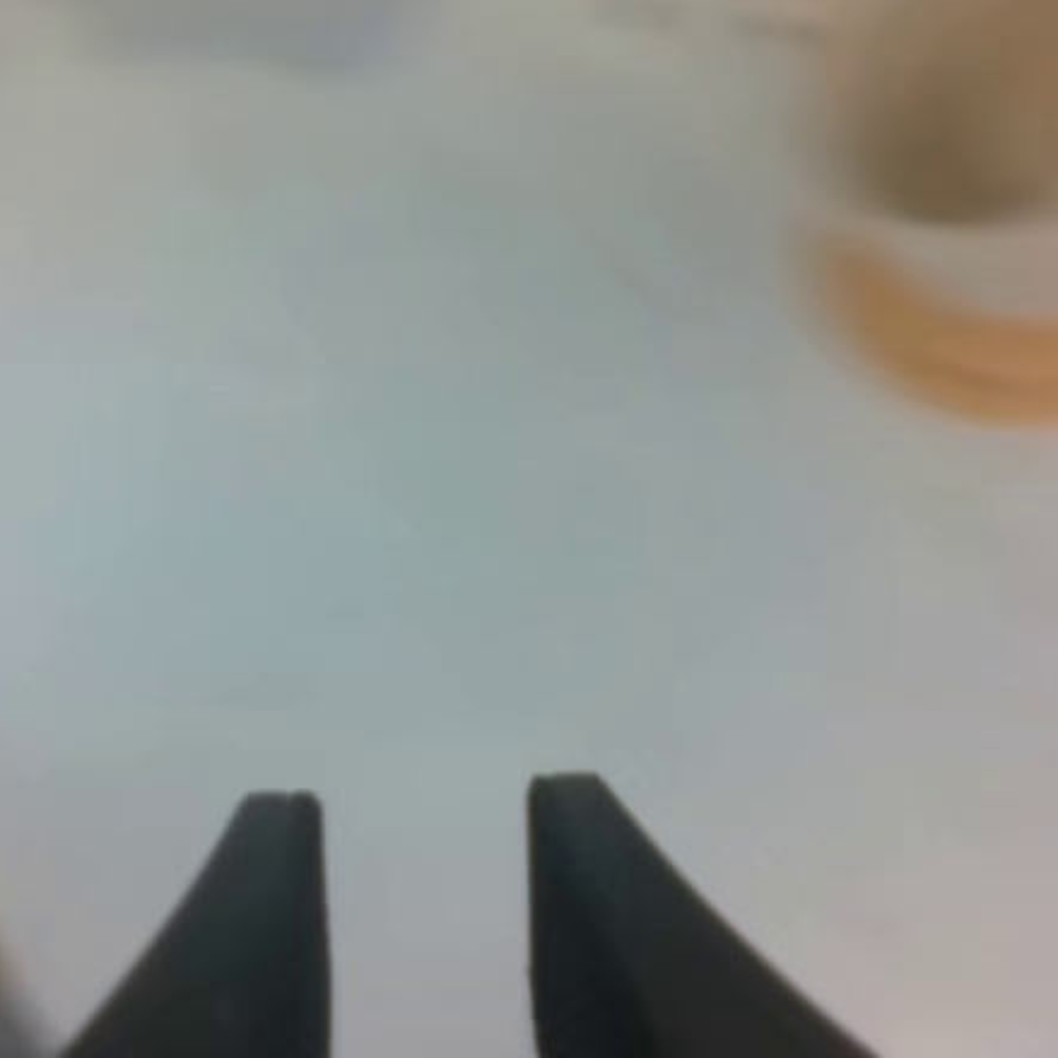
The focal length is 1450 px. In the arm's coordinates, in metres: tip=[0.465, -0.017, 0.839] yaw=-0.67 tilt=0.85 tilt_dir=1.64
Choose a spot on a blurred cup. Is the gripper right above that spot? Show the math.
Blurred cup: pixel (1003, 189)
Where the gripper would land: (932, 821)
Gap right in the picture ≈ 0.018 m
Gap up in the picture ≈ 0.101 m
Picture right, in the arm's axes = (cos(yaw), sin(yaw)) = (cos(-0.67), sin(-0.67)) = (0.784, -0.621)
Picture up, in the arm's axes = (-sin(yaw), cos(yaw)) = (0.621, 0.784)
Move = gap right × picture right + gap up × picture up = 0.018 × (0.784, -0.621) + 0.101 × (0.621, 0.784) = (0.077, 0.068) m
New position = tip + move = (0.465, -0.017) + (0.077, 0.068) = (0.542, 0.051) m
Distance to move = √(0.077² + 0.068²) = 0.103 m
Lined up (within 0.02 m)? 0.103 ≥ 0.02, so no
